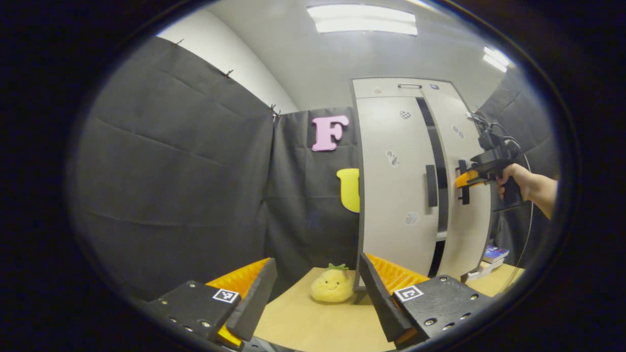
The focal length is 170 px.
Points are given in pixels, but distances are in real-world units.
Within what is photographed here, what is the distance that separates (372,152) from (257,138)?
91.1 cm

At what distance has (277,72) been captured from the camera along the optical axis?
2.063 m

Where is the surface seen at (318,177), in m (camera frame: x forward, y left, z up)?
(1.154, -0.042, -0.008)

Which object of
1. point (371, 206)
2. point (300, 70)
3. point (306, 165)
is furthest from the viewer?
point (300, 70)

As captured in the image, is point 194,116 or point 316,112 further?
point 316,112

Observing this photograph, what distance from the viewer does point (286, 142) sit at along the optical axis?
129.5 cm

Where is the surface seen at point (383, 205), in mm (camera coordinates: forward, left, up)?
(478, -227, -109)

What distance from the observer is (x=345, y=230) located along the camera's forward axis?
99.3cm

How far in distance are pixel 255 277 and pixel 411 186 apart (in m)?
0.518

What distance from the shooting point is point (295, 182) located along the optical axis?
3.824ft

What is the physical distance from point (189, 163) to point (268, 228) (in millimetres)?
754

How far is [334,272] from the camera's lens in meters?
0.499

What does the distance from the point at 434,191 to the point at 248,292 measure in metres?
0.539

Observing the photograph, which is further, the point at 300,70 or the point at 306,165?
the point at 300,70

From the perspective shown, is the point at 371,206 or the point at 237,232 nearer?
the point at 371,206

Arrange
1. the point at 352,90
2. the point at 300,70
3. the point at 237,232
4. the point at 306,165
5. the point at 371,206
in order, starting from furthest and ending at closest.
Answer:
the point at 300,70, the point at 306,165, the point at 237,232, the point at 352,90, the point at 371,206

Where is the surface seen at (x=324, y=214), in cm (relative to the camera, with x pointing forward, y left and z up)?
(105.8, -7.6, -29.8)

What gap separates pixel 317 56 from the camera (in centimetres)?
170.4

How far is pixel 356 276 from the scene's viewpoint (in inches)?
17.58

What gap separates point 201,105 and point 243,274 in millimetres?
917

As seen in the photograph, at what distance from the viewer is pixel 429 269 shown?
357mm

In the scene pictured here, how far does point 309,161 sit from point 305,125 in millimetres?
383

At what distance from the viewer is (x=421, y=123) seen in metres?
0.485
